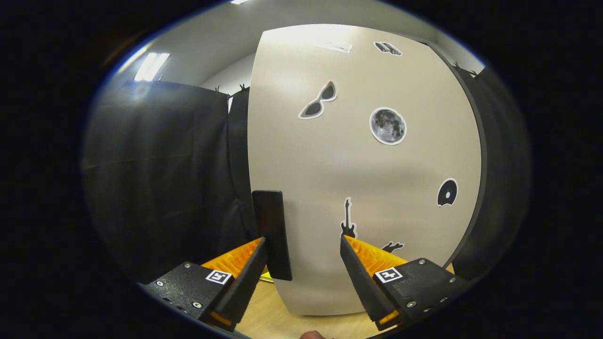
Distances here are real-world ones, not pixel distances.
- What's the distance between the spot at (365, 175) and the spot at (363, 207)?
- 4.0 centimeters
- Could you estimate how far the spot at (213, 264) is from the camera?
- 8.5 centimeters
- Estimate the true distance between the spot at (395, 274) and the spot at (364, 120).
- 16.5 centimeters
